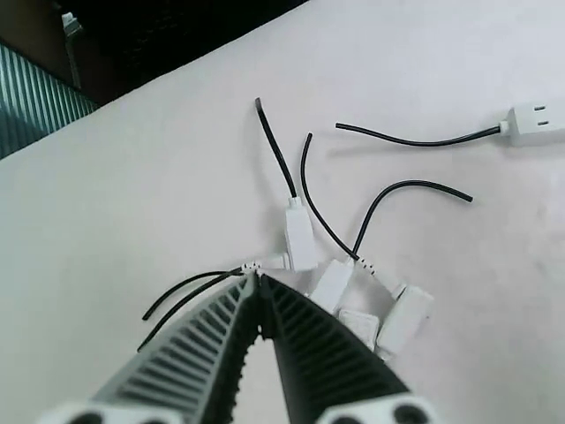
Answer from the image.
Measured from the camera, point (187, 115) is 37 centimetres away.
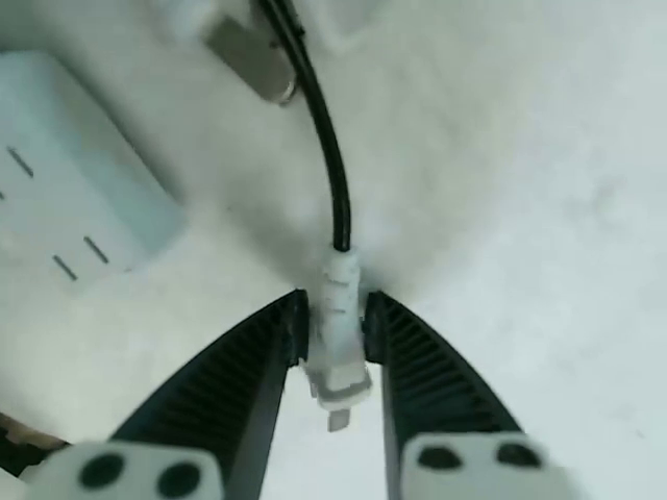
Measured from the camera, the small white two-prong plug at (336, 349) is 12 centimetres away.
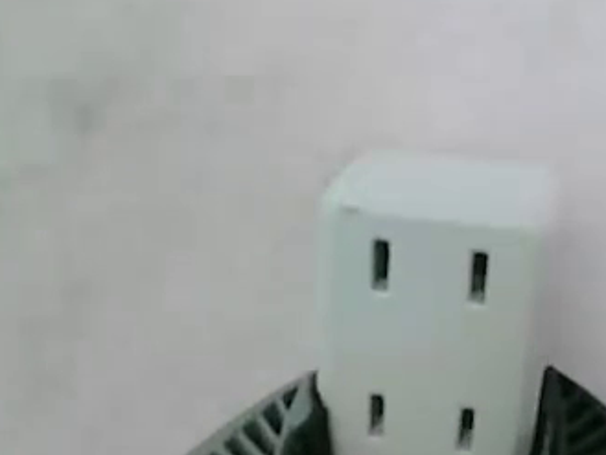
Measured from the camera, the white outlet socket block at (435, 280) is 11 centimetres away.
